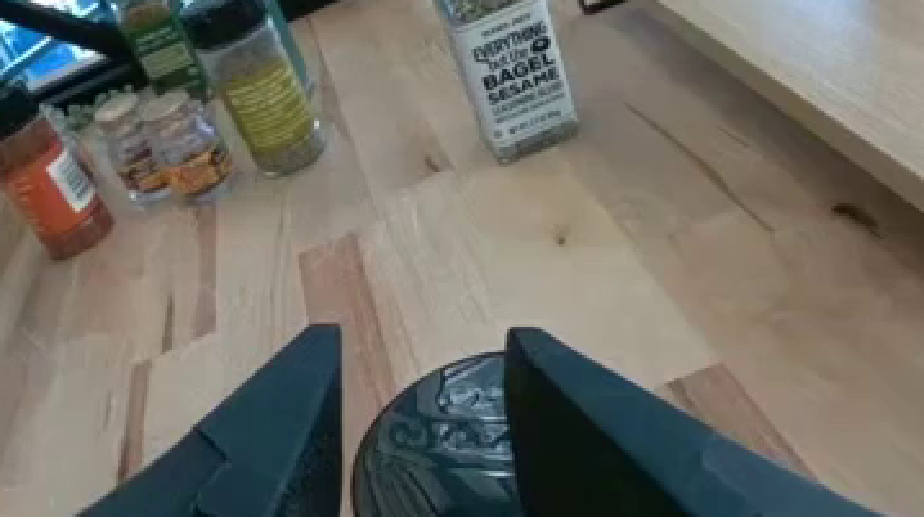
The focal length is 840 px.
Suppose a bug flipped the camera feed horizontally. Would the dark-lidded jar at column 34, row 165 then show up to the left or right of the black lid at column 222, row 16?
right
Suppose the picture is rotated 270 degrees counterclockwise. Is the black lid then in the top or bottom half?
top
